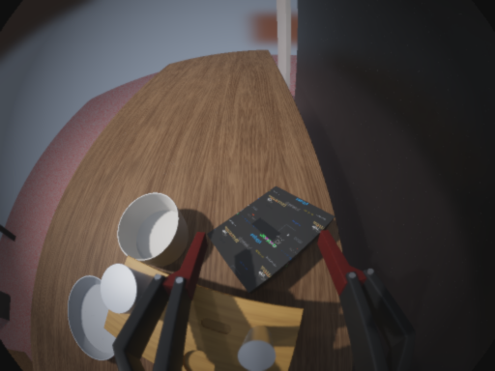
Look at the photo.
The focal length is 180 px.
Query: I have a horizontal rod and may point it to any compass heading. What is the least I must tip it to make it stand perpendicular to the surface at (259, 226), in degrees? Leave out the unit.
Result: 66
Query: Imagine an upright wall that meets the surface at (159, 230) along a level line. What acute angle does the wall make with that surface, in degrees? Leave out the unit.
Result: 90
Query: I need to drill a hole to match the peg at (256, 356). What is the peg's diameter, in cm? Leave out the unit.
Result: 1.6
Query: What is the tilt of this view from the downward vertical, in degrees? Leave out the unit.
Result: 37
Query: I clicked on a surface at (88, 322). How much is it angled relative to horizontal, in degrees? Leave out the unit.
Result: 0
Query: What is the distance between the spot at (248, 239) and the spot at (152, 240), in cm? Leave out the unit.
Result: 12.7
